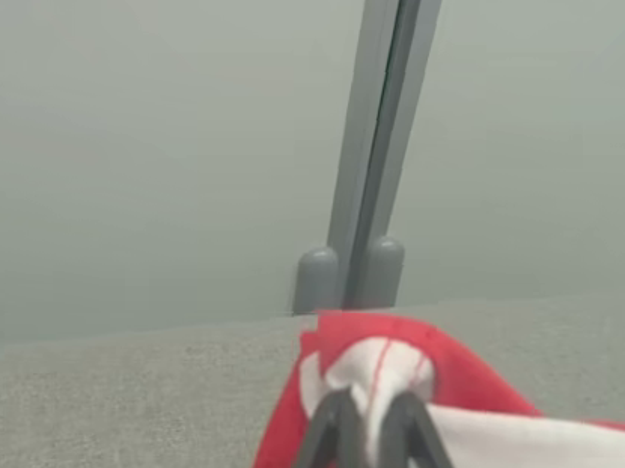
nearest to cam (the spot at (613, 404)|the spot at (362, 255)): The spot at (613, 404)
the spot at (85, 456) distance from the spot at (362, 255): 18.5 inches
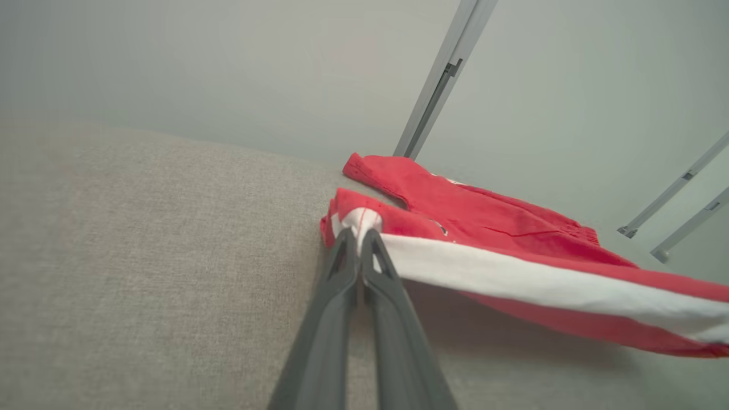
nearest to cam (the spot at (263, 146)|the spot at (183, 244)): The spot at (183, 244)
the spot at (259, 87) distance from the spot at (183, 244): 16.9 inches
